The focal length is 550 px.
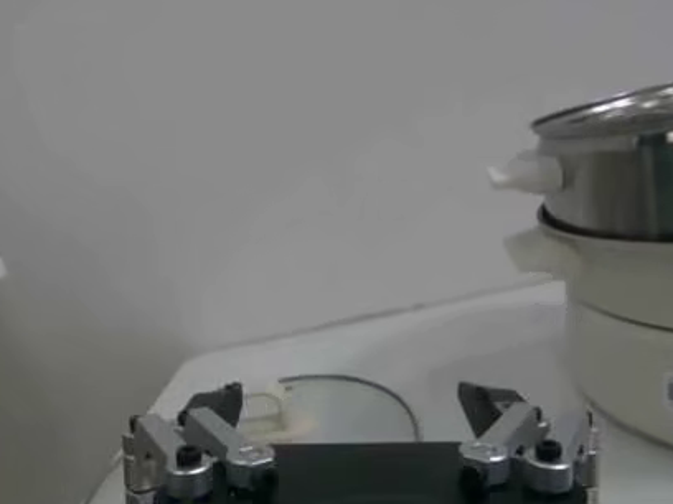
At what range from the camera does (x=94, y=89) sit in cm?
66.7

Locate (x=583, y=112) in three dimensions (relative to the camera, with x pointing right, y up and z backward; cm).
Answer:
(21.2, 12.0, -47.7)

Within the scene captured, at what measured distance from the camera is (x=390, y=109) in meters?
0.66

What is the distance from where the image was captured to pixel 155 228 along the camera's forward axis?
0.71 meters

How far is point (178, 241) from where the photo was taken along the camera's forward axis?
0.71 metres

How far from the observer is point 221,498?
0.15 metres

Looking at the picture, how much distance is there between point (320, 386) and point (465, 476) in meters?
0.42

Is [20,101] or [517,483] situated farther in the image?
[20,101]

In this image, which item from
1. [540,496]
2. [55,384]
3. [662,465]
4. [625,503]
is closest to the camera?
[540,496]

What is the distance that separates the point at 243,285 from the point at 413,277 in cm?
22.5

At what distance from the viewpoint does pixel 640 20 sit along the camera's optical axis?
63.2cm

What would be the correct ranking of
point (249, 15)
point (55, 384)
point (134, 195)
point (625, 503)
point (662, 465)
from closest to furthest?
1. point (625, 503)
2. point (662, 465)
3. point (249, 15)
4. point (134, 195)
5. point (55, 384)

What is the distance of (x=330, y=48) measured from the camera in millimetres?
649

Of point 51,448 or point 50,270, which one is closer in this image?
point 50,270

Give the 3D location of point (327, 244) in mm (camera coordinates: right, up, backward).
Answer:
(-12, 9, -707)

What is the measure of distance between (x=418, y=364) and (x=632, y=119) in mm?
329

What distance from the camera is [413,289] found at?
0.72 metres

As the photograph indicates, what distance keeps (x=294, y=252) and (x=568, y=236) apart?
1.325 feet

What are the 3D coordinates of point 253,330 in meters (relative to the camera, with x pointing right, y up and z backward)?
(-0.114, -0.107, -0.739)

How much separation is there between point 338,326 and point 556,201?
1.284 feet

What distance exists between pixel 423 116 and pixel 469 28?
10.9 cm

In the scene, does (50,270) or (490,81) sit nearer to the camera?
(490,81)

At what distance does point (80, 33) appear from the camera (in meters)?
0.65
